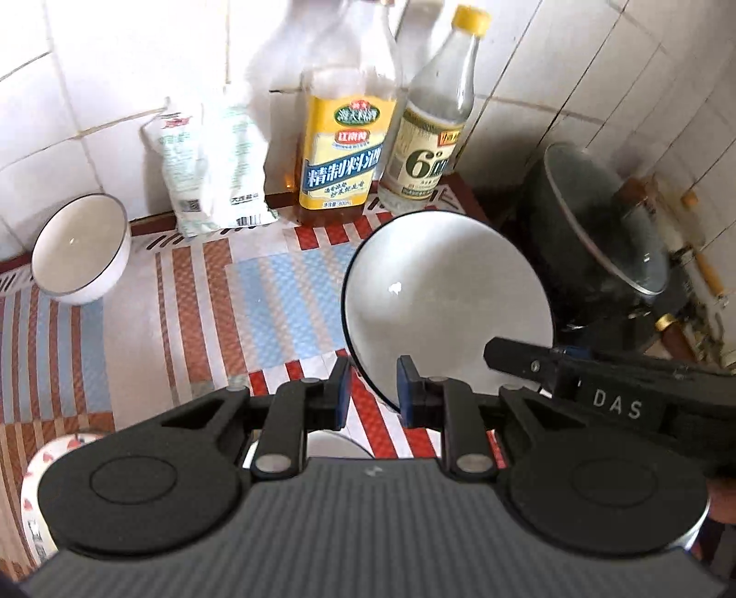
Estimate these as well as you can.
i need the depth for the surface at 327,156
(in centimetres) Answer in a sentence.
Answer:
Along the camera's viewing axis, the surface at 327,156 is 28.3 centimetres out.
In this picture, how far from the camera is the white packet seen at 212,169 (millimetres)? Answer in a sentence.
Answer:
In camera coordinates, the white packet seen at 212,169 has a depth of 281 millimetres.
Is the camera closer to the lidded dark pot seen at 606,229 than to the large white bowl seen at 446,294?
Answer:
Nope.
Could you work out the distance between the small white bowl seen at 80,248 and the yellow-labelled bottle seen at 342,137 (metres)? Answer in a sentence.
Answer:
Measured point to point, the small white bowl seen at 80,248 and the yellow-labelled bottle seen at 342,137 are 0.295 metres apart.
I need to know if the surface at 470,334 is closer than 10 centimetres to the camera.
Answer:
Nope.
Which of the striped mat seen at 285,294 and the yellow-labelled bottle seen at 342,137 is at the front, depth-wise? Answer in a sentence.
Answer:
Between the striped mat seen at 285,294 and the yellow-labelled bottle seen at 342,137, the lens is nearest to the yellow-labelled bottle.
